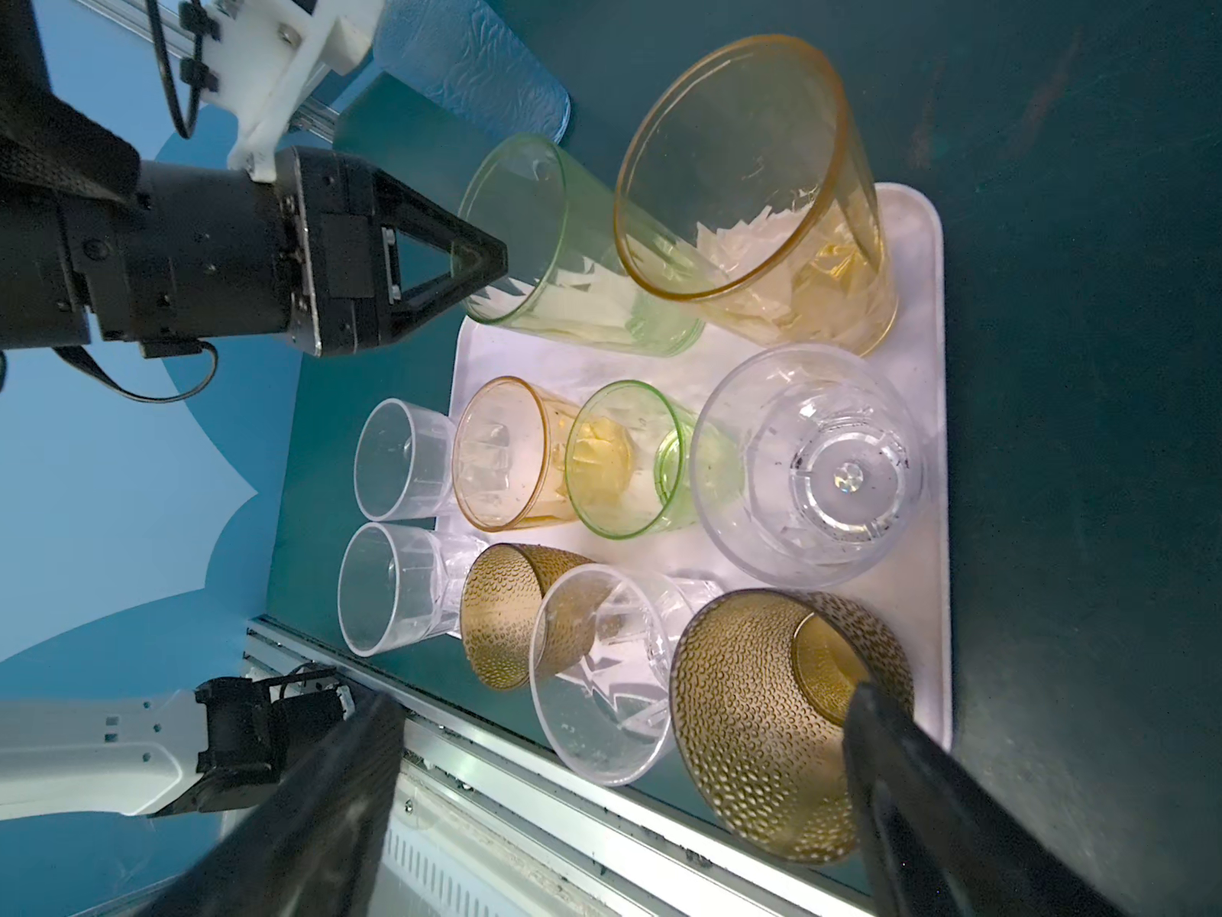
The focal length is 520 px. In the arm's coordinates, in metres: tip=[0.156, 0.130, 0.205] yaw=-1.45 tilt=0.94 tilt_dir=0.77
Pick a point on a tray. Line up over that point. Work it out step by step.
Tray: at (904, 587)
Where the gripper would land: (869, 615)
Error right in the picture ≈ 0.016 m
Error up in the picture ≈ 0.013 m
Picture right, in the arm's axes = (cos(yaw), sin(yaw)) = (cos(-1.45), sin(-1.45)) = (0.121, -0.993)
Picture up, in the arm's axes = (-sin(yaw), cos(yaw)) = (0.993, 0.121)
Move = error right × picture right + error up × picture up = 0.016 × (0.121, -0.993) + 0.013 × (0.993, 0.121) = (0.015, -0.014) m
Goal = tip + move = (0.156, 0.130) + (0.015, -0.014) = (0.171, 0.116) m
Length of the move = √(0.015² + (-0.014)²) = 0.021 m
Already lined up (within 0.02 m)? 0.021 ≥ 0.02, so no
